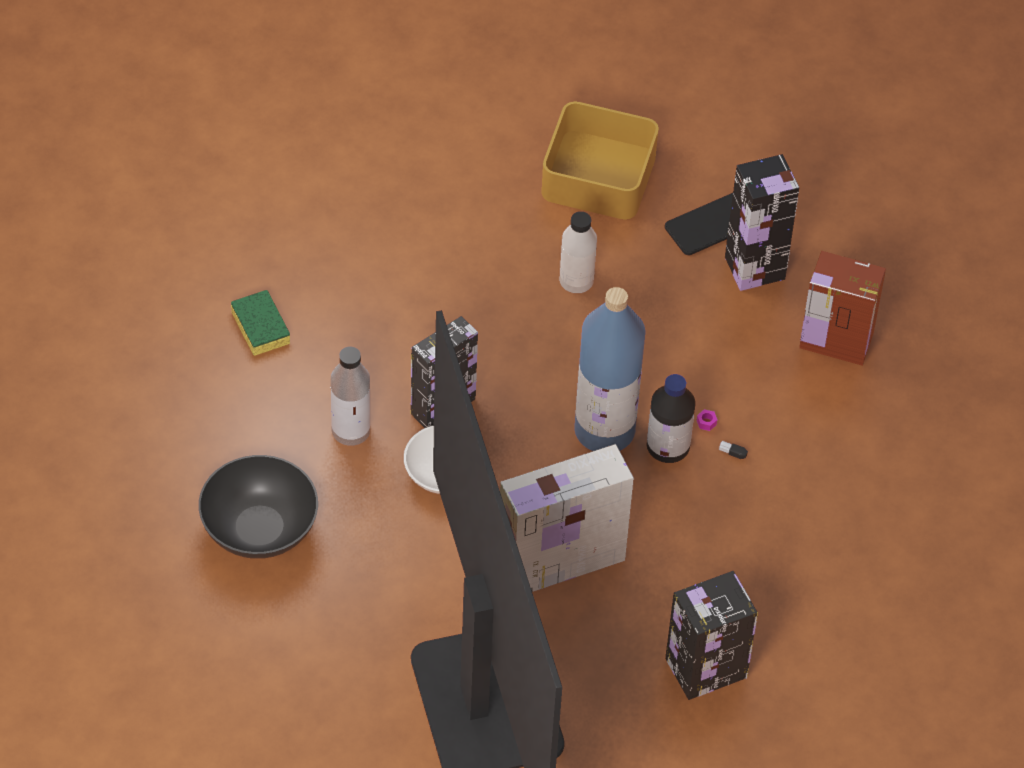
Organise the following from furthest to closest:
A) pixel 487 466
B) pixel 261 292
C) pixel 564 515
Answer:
pixel 261 292 > pixel 564 515 > pixel 487 466

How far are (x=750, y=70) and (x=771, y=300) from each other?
455mm

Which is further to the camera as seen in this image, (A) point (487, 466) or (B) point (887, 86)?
(B) point (887, 86)

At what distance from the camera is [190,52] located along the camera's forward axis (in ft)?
17.247

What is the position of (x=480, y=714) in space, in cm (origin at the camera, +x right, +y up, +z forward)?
(-4.2, -44.5, 454.1)

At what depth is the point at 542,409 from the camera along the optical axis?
4.869 meters

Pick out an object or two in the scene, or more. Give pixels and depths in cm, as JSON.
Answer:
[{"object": "bin", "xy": [599, 160], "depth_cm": 514.7}]

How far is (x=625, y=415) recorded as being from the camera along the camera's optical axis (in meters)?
4.764

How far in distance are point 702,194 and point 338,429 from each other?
717 millimetres

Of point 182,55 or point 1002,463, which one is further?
point 182,55

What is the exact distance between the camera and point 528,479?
454.7cm

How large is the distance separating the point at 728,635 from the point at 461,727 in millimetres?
382

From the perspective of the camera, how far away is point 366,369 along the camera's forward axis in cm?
473.9

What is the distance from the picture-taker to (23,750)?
450.9 cm

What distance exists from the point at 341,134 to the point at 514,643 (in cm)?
120.1

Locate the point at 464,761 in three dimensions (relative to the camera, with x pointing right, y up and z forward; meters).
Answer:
(-0.064, -0.505, 4.508)

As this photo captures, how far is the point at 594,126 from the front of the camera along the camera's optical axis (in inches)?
203.16

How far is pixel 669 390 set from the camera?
185.46 inches
